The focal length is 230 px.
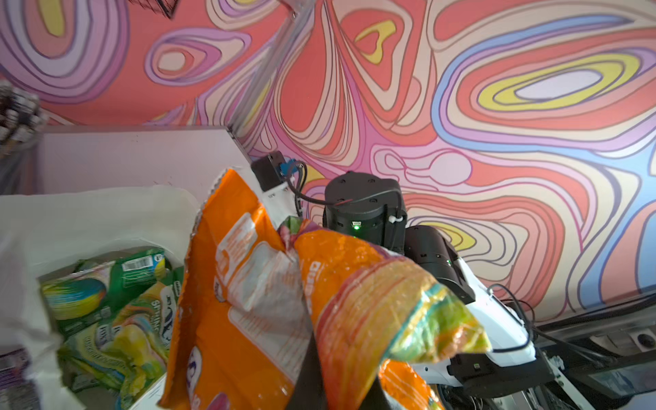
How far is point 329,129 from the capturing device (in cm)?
71.1

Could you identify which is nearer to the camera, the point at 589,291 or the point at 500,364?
the point at 500,364

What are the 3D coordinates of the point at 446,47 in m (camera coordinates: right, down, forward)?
(0.266, -0.330, 0.526)

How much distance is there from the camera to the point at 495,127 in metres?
0.519

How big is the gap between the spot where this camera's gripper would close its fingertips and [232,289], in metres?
0.049

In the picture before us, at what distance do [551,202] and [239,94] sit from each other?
92.0cm

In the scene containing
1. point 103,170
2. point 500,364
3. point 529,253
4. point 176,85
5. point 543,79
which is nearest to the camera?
point 500,364

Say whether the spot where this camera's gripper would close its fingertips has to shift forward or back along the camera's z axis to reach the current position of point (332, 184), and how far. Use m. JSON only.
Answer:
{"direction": "forward", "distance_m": 0.119}

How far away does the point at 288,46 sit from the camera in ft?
2.334

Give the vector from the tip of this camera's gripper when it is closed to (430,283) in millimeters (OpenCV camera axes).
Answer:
(35, -24, -15)

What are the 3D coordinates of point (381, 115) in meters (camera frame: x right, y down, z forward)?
(0.141, -0.218, 0.627)

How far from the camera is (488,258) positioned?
0.592 m

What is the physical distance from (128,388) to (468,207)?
0.703 metres

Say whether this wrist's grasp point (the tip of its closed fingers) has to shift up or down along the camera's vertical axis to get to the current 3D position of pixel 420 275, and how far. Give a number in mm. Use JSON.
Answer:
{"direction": "up", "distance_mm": 26}

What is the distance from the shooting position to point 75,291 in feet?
0.998

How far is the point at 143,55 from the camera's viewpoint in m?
0.509

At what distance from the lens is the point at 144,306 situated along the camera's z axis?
0.319 m

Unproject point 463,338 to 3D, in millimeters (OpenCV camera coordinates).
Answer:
(44, 42, 76)

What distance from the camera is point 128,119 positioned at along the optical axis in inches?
23.51

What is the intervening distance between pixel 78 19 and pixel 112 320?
48.3 cm

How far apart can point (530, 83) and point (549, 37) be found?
0.252 feet

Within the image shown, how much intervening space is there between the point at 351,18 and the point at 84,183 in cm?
70.9

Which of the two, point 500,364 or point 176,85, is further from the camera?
point 176,85

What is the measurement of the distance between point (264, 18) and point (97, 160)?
52.4cm

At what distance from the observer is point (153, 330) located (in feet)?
1.010

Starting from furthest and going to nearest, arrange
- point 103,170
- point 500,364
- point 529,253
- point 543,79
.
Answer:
point 529,253, point 103,170, point 543,79, point 500,364

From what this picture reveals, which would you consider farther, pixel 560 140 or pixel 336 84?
pixel 336 84
